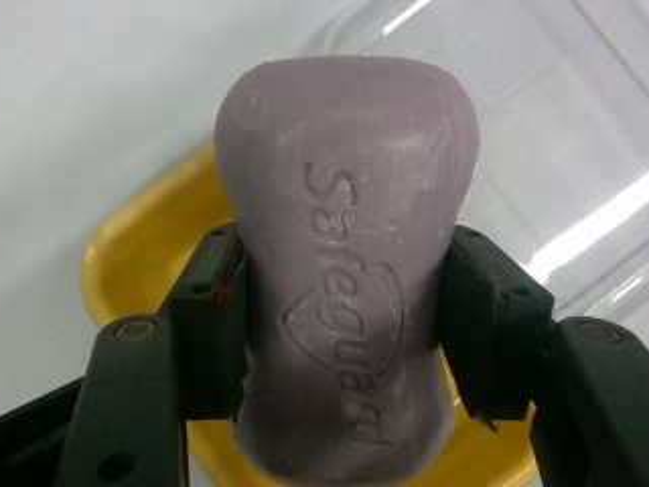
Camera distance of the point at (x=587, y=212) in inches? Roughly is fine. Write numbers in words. Six inches
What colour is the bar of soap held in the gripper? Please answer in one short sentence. The soap is a dull, greyish purple.
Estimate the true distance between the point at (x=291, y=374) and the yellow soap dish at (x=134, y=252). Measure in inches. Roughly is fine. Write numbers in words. Three inches
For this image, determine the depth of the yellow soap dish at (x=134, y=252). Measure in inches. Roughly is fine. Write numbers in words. Five inches
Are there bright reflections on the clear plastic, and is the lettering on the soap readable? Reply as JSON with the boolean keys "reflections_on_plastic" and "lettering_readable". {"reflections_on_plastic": true, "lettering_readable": true}
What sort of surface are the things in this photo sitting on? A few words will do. A plain, whitish surface
